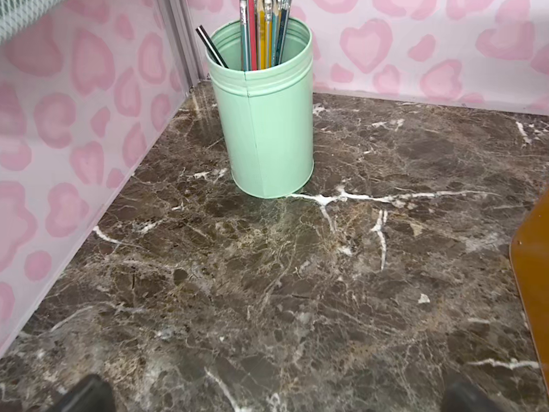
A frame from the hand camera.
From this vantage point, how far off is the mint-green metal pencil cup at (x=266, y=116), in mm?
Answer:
318
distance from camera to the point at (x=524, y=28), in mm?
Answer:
413
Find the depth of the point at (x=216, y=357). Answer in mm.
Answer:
303
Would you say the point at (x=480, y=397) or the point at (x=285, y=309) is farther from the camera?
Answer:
point at (x=285, y=309)
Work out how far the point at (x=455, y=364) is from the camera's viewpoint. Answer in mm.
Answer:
281
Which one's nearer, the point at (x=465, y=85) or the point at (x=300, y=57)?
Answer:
point at (x=300, y=57)
